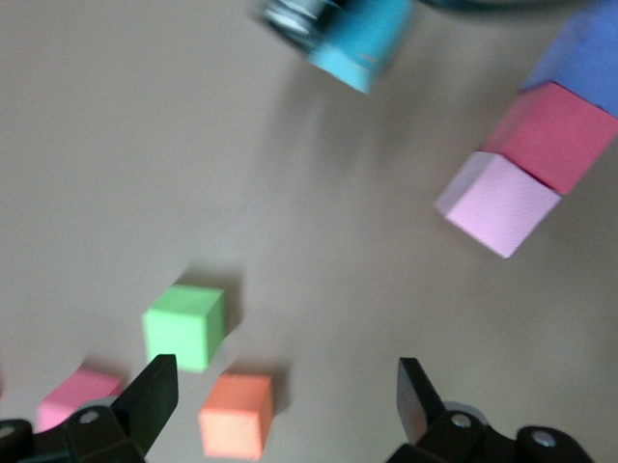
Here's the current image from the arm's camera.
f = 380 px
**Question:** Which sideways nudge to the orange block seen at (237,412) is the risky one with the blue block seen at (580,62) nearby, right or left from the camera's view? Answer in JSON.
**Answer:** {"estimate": "right"}

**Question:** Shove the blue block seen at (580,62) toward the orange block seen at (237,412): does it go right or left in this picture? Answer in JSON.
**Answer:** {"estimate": "left"}

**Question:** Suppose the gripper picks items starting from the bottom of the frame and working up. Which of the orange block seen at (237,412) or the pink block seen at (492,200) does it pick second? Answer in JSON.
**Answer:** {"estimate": "the pink block"}

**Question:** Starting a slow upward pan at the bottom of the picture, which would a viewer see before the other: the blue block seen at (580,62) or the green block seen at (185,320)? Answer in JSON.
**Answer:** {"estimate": "the green block"}

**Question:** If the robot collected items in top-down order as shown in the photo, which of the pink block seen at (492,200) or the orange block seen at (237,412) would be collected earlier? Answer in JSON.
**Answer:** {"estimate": "the pink block"}

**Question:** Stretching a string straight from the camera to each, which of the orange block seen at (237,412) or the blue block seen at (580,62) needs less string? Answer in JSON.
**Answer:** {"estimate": "the blue block"}

